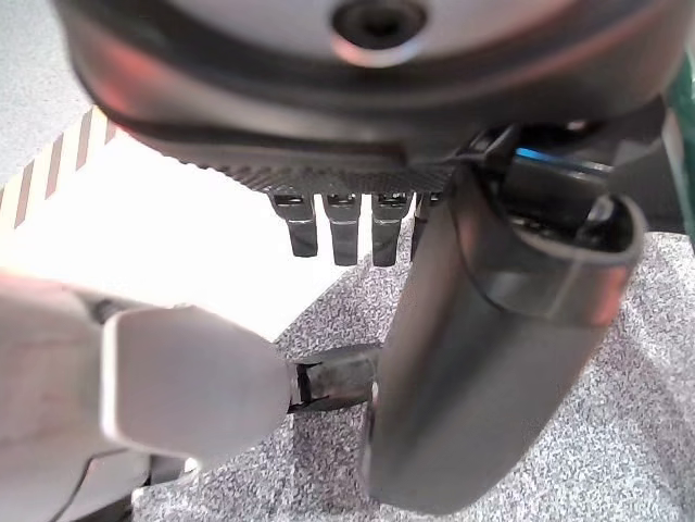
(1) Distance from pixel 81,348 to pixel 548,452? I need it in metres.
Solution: Best guess: 0.468 metres.
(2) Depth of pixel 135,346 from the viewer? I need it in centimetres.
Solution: Estimated at 9.1 centimetres.
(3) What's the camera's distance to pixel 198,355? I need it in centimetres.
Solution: It's 11.4 centimetres away.
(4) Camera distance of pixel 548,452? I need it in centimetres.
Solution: Roughly 39.3 centimetres from the viewpoint.
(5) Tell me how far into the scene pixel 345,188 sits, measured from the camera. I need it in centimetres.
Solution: The depth is 8.2 centimetres.
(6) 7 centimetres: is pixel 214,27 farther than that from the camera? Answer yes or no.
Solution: no
